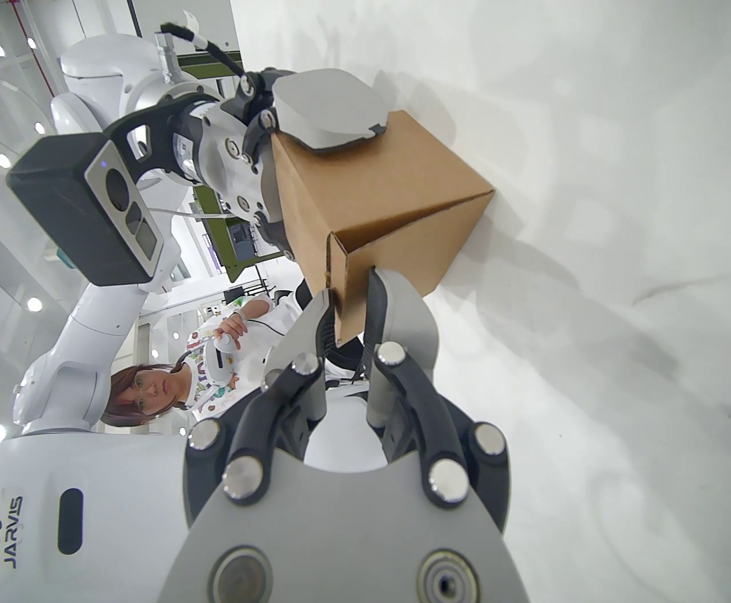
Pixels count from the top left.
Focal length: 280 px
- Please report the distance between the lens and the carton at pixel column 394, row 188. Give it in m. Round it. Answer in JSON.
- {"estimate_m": 0.12}
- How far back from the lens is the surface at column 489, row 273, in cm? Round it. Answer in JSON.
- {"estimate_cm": 14}
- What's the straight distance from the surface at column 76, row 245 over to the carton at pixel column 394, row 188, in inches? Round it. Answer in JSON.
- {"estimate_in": 6}
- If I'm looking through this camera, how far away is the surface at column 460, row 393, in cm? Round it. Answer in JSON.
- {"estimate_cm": 21}
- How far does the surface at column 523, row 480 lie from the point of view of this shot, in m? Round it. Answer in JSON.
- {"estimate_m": 0.17}
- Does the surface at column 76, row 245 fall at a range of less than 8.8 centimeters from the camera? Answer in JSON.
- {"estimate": false}
